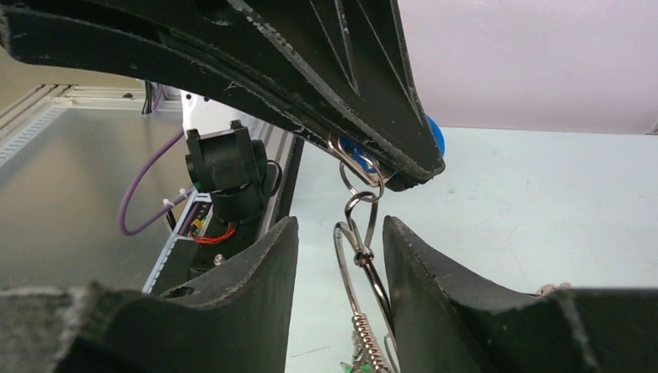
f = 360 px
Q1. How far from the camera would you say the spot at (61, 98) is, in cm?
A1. About 75.4cm.

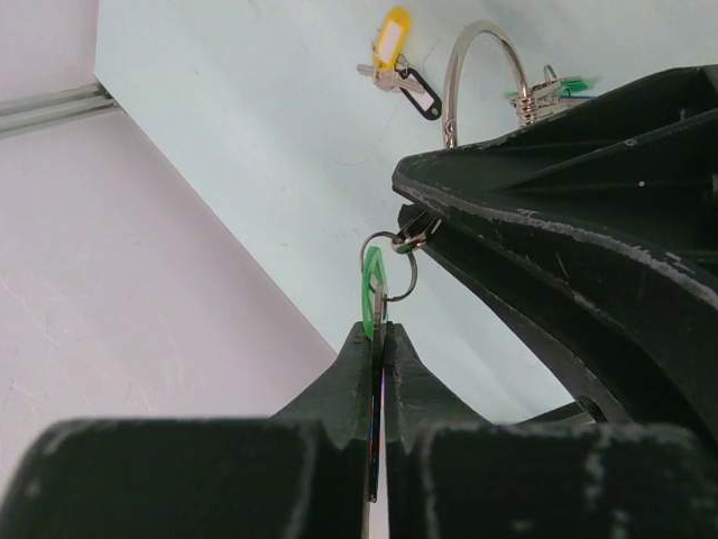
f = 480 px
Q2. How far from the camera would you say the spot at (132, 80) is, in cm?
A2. About 64.2cm.

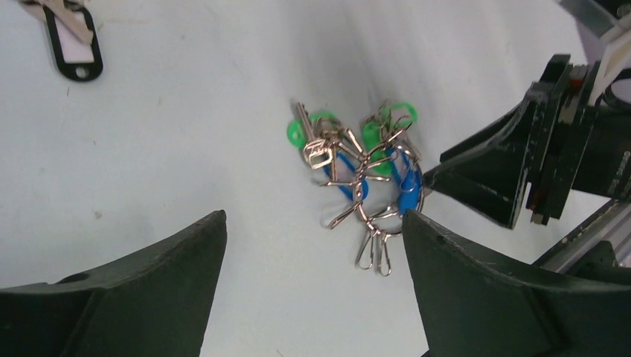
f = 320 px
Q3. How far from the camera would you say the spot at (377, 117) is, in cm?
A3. About 29.7cm.

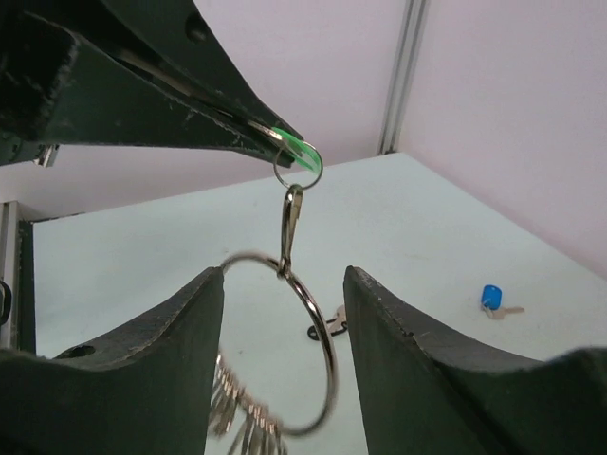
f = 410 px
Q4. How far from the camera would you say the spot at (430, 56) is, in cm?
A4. About 77.7cm.

